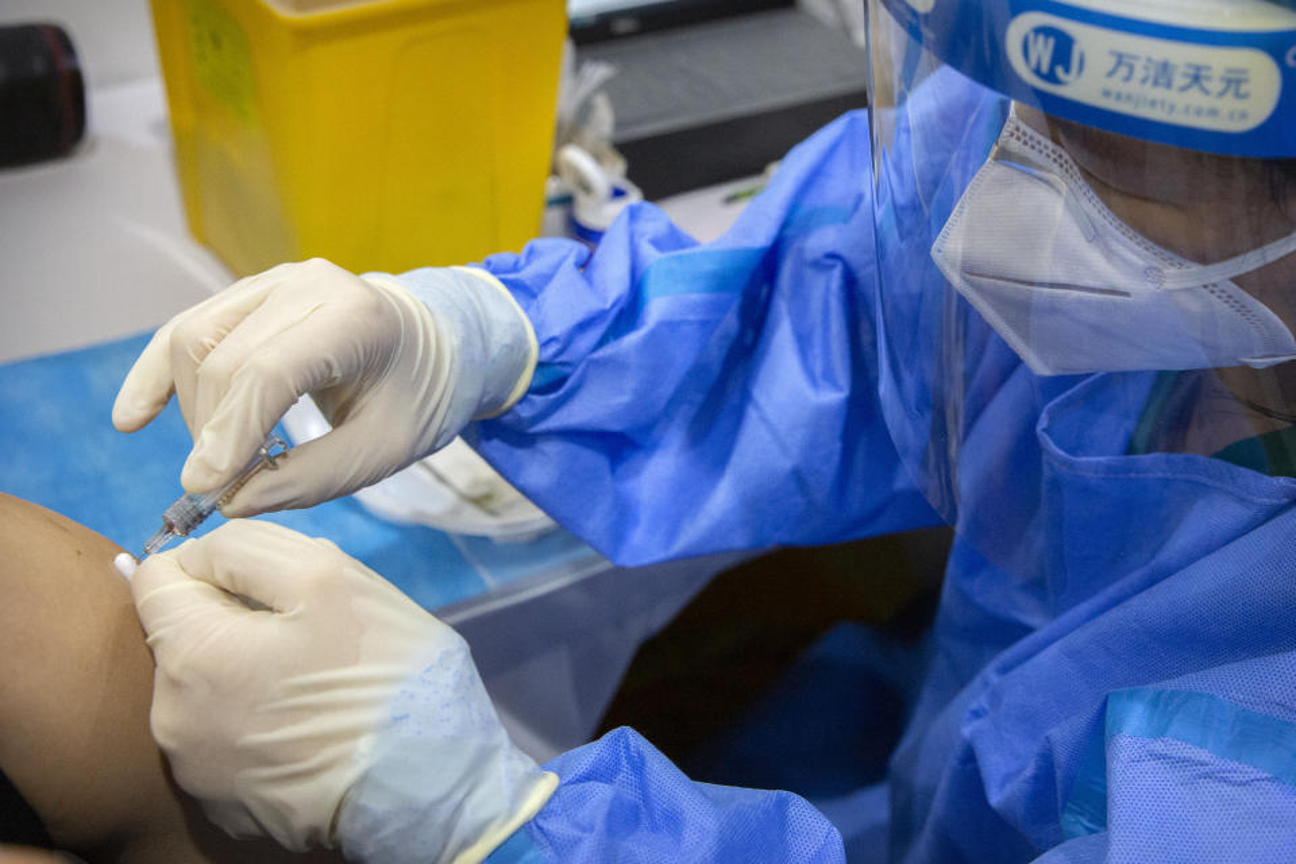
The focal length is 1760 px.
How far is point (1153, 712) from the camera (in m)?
0.763
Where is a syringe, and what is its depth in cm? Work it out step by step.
Position in the image: (211, 500)
Opposite edges: (139, 556), (285, 443)
Apparent size = sqrt((285 - 139)^2 + (556 - 443)^2) = 185 px
True size: about 8.5 cm
Depth = focal length * true size / apparent size = 1760 * 8.5 / 185 = 80.9 cm
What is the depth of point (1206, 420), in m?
0.822
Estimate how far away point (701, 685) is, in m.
1.105
